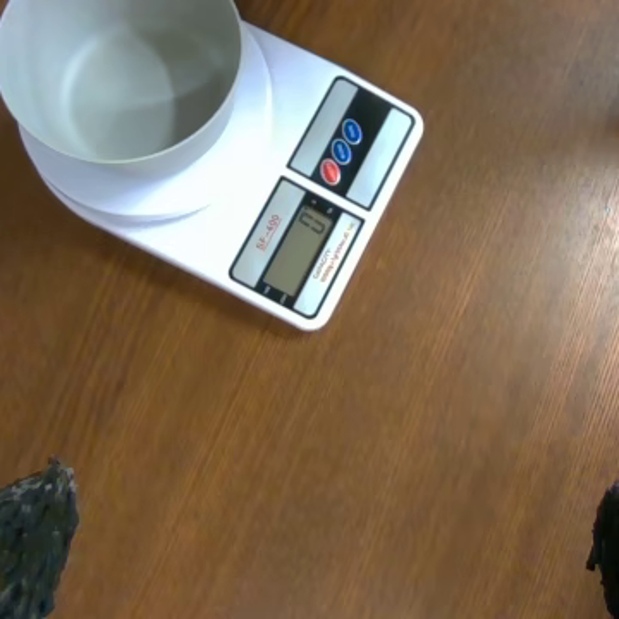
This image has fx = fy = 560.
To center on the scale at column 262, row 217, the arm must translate left.
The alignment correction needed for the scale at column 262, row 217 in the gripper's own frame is 0.05 meters left and 0.02 meters down.
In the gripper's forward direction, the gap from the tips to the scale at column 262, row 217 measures 0.24 meters.
